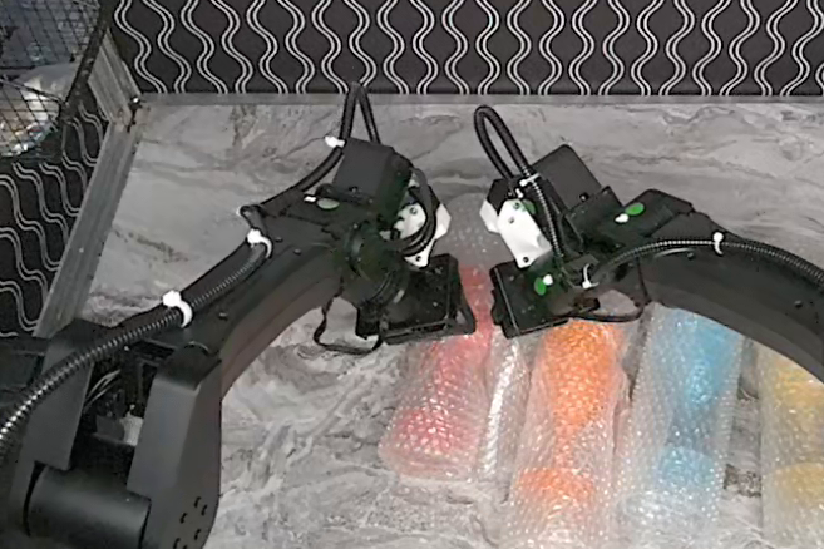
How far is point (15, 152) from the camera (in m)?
0.801
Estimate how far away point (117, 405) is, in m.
0.531
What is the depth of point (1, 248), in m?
0.994
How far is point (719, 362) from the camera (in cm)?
90.9
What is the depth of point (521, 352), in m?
0.931
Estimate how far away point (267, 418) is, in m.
0.951
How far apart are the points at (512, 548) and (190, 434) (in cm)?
45.7
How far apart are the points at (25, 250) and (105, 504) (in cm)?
65.2
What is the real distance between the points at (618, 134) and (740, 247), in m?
0.574
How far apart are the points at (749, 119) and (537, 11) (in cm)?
30.9
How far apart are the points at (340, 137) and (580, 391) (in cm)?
32.4
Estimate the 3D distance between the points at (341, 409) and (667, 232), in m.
0.438
